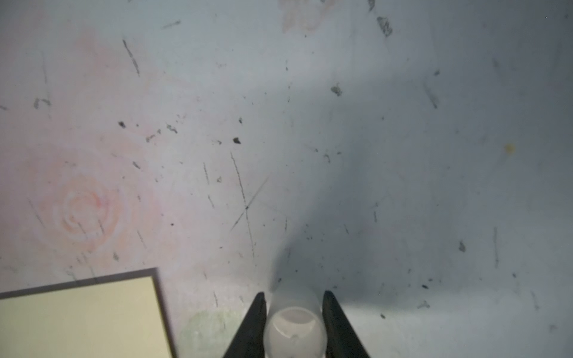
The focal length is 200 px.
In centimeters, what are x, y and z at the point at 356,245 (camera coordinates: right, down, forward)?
(3.2, 2.6, 9.9)

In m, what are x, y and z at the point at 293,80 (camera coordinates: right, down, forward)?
(0.001, -0.047, 0.094)

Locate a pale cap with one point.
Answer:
(295, 328)

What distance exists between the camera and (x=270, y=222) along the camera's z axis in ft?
0.332

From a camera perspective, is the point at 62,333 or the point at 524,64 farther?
the point at 62,333

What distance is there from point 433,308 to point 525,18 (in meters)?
0.126

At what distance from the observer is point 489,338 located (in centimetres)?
9.9

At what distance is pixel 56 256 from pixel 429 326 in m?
0.202

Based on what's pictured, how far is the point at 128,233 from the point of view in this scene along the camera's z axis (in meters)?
0.107

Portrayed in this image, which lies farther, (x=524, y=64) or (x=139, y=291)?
(x=139, y=291)

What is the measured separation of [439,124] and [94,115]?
0.168 m

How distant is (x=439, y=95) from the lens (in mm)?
90

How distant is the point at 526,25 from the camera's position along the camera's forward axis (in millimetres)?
85

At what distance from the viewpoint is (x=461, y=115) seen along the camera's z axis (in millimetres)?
90

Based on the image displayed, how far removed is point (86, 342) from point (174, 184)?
4.06 inches

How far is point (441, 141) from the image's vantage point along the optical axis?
0.092 m

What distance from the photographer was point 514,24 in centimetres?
8.5
